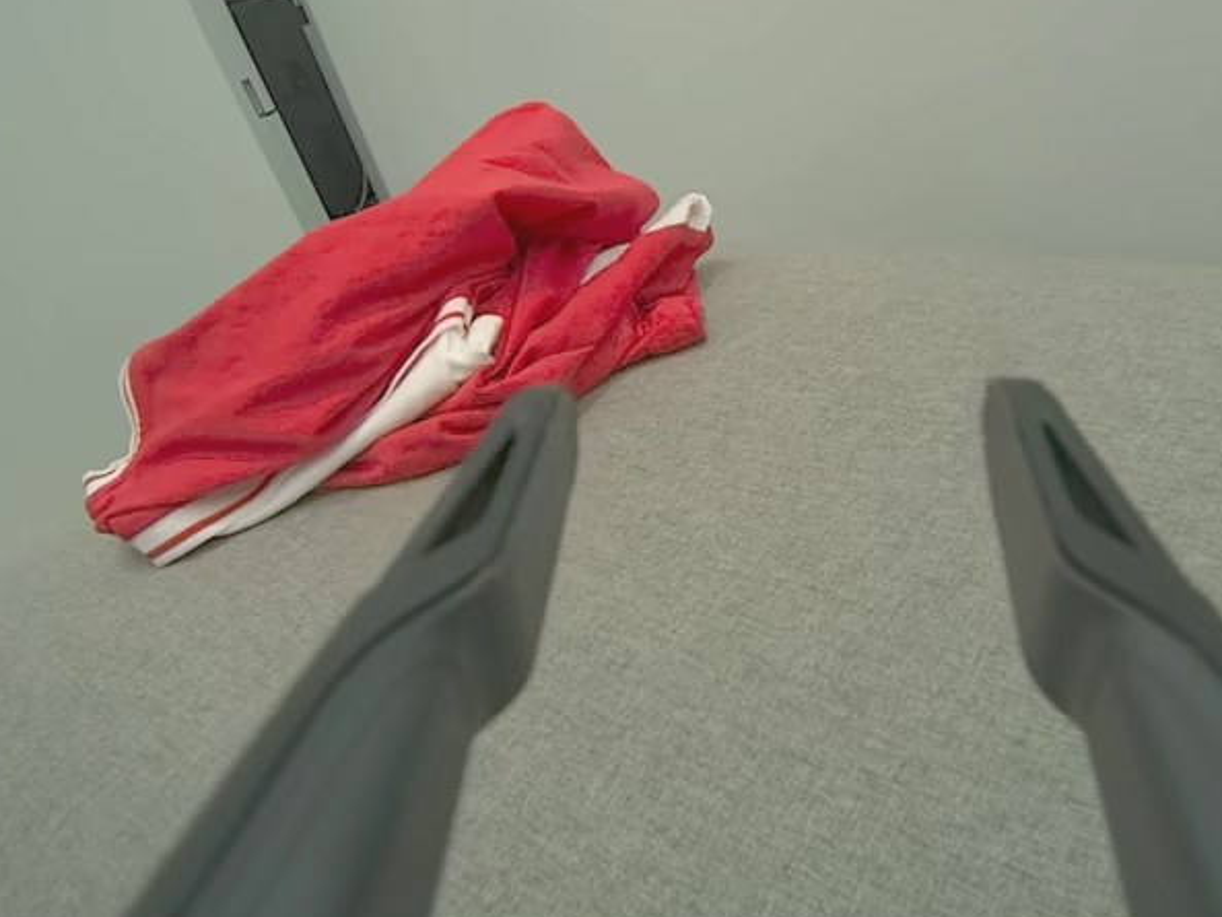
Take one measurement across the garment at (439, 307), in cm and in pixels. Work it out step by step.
Actual size ~ 27.5 cm
Edge pixels: (87, 482), (658, 199)
Size in the image = sqrt((658 - 87)**2 + (482 - 199)**2) = 637 px
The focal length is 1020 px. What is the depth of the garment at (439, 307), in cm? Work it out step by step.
Distance = focal length * actual size / size in the image = 1020 * 27.5 / 637 = 44.0 cm
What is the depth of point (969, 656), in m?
0.26
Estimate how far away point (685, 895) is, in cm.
22.2
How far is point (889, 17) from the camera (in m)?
0.76
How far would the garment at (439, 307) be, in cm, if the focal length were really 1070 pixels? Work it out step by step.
Distance = focal length * actual size / size in the image = 1070 * 27.5 / 637 = 46.2 cm
